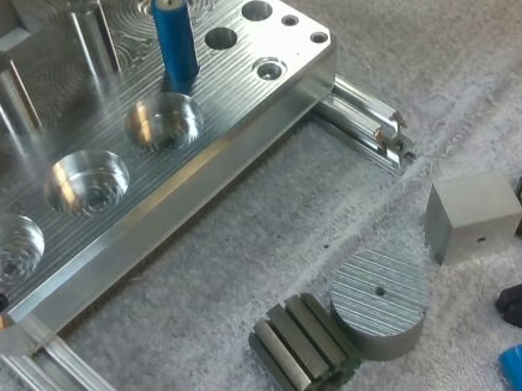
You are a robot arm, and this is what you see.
the round grey disc at (x=380, y=292) span across (mm):
44
the small grey block at (x=475, y=212) distance from viewpoint (mm):
365
